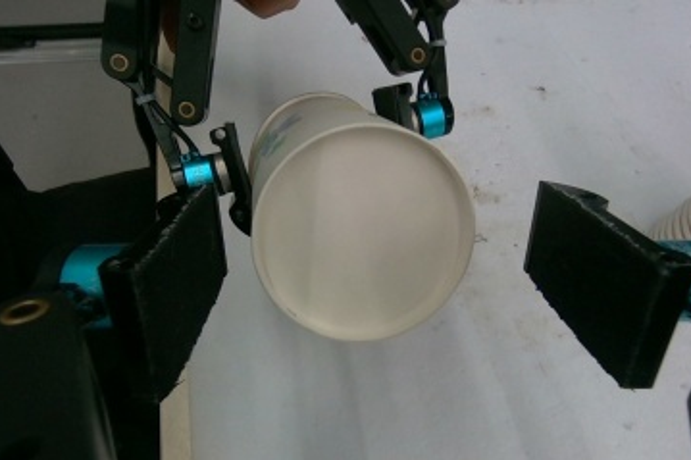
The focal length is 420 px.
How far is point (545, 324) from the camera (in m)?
0.212
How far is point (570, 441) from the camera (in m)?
0.184
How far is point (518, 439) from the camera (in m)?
0.184
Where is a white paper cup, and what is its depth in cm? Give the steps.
Pixel: (364, 226)
Edges: (255, 217), (472, 217)
Span in pixels = 472 - 255 = 217 px
True span ≈ 4.5 cm
Distance from the camera = focal length × true span / span in pixels = 420 × 4.5 / 217 = 8.7 cm
